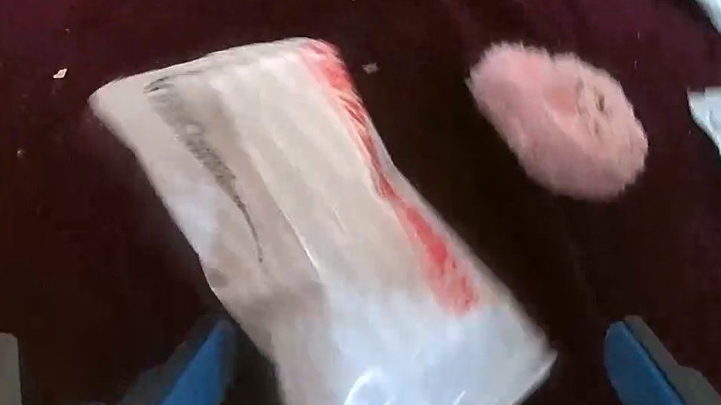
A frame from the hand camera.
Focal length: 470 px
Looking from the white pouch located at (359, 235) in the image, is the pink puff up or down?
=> Up.
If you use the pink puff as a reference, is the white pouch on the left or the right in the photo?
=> Left.
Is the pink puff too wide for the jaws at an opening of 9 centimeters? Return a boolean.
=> False
